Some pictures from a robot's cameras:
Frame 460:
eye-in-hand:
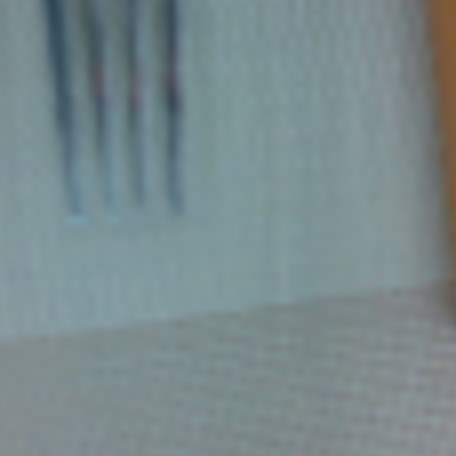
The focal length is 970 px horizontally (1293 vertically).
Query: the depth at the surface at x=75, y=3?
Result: 179 mm.
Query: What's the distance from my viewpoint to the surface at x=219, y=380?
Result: 201 mm.
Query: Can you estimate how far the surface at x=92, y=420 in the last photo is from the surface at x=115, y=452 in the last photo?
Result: 7 mm.
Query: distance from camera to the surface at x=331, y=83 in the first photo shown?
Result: 187 mm.
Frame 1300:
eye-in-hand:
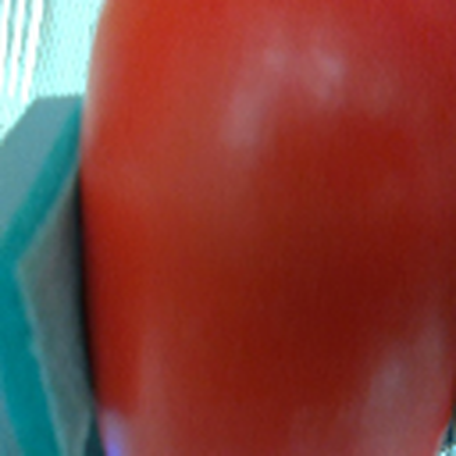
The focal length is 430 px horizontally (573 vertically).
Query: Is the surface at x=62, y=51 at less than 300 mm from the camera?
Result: Yes.
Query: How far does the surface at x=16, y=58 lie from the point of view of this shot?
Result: 152 mm.
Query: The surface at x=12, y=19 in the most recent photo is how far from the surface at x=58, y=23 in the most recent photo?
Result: 15 mm.
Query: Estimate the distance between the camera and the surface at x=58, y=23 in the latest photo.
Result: 149 mm.
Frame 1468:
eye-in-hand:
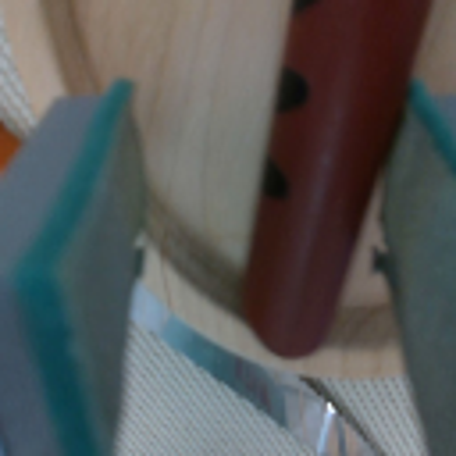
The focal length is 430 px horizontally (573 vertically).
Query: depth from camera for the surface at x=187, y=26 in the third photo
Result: 73 mm.
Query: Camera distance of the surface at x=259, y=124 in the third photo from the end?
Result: 190 mm.
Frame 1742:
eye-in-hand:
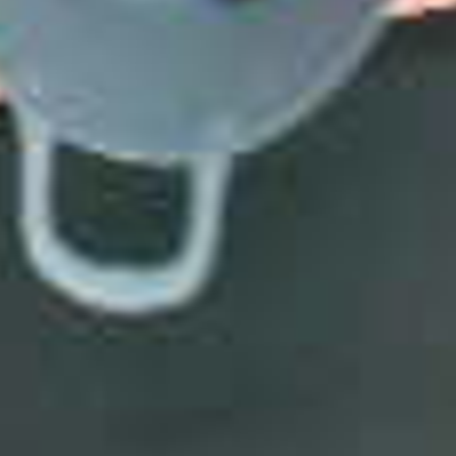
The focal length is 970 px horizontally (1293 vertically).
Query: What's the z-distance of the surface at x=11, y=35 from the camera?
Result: 262 mm.
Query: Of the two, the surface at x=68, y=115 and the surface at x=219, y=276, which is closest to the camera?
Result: The surface at x=68, y=115.
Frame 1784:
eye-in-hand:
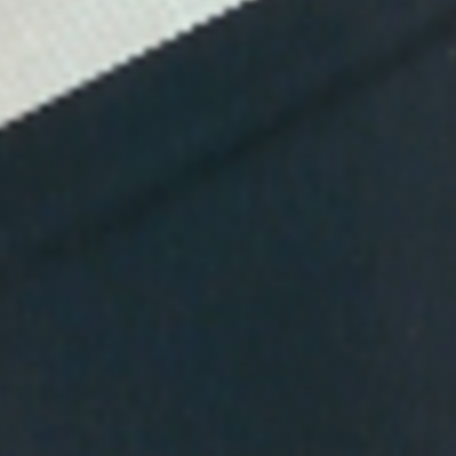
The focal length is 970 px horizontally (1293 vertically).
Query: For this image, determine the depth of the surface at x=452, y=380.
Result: 338 mm.
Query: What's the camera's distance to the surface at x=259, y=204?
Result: 311 mm.
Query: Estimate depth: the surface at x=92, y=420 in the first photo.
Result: 204 mm.
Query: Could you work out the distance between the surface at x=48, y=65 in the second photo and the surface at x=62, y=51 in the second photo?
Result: 7 mm.
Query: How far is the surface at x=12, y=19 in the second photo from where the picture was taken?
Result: 146 mm.
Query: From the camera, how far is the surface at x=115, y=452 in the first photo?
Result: 205 mm.
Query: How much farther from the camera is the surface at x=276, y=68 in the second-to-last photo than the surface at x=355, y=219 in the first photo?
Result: 68 mm.
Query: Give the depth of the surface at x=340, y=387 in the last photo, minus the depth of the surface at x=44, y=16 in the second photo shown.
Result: 191 mm.
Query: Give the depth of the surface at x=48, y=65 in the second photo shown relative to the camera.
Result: 155 mm.
